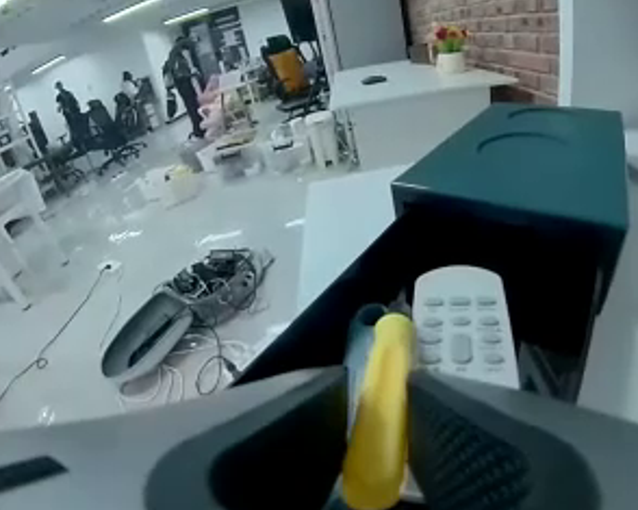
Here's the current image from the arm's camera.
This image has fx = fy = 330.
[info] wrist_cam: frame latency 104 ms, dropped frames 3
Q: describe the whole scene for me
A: in the foreground, a gripper holds something yellow by a dark green box with an open drawer, where a pale remote control can be seen. behind it is a shiny-floored office with desks, chairs and tangled cables on the floor. a small pot of flowers sits on a white surface by a brick wall.
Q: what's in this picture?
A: a gripper holds a yellow object over an open dark drawer in a bright, cluttered office.
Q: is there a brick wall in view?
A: yes, there is
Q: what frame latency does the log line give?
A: 104 ms
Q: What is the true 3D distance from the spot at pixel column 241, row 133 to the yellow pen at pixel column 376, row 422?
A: approximately 3.26 meters
